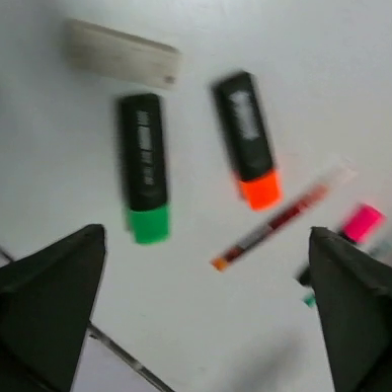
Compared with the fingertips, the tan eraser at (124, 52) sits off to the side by 4.2 centimeters left.
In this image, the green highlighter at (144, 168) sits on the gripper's left.
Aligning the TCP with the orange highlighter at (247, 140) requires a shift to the right.
